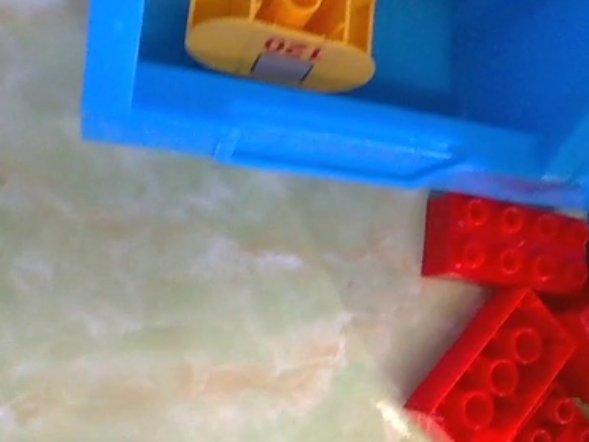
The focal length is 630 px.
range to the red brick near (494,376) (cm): 23
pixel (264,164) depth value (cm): 20
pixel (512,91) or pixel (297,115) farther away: pixel (512,91)
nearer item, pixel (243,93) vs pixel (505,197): pixel (243,93)
